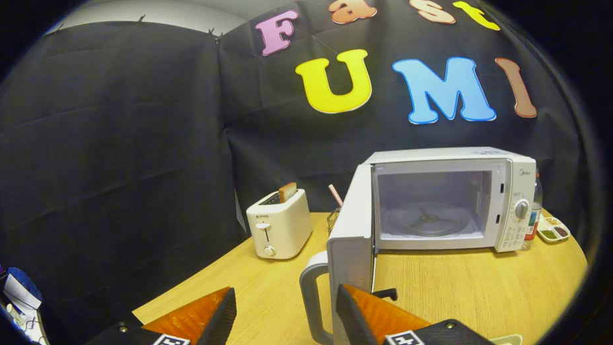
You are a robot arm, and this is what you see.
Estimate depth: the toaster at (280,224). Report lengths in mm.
It's 512mm away.

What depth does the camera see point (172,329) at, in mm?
That's 60mm.

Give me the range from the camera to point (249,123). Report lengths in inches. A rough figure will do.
I'd say 39in.

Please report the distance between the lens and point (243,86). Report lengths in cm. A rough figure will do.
The camera is 98cm from point (243,86).

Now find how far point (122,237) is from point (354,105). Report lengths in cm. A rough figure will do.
~104cm

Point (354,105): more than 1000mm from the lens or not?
no

